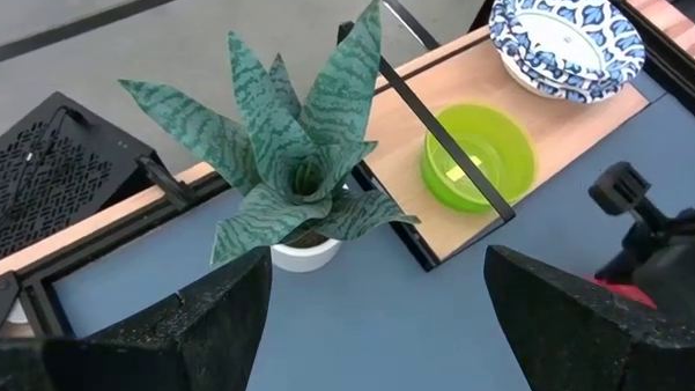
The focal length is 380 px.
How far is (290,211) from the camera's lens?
0.229m

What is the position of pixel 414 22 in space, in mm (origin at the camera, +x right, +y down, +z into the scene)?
(341, -880, 1910)

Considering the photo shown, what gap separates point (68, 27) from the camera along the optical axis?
5.086ft

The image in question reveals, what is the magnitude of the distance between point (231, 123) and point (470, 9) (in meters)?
2.163

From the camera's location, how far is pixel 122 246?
0.382 meters

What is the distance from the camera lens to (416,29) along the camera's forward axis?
6.226 ft

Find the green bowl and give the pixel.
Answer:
(479, 160)

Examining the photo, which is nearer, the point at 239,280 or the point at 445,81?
the point at 239,280

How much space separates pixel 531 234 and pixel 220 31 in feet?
5.396

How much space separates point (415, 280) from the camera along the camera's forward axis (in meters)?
0.423

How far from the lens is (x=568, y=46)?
54.3 centimetres

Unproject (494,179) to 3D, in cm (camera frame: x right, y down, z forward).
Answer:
(17.0, -1.8, 43.5)

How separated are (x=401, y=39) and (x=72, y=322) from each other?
1.841 metres

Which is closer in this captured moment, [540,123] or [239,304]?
[239,304]

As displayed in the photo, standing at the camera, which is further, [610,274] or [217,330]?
[610,274]

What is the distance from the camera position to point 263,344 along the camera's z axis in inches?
14.58

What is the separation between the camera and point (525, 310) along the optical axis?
86 millimetres

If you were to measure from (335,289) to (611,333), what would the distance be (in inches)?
13.97
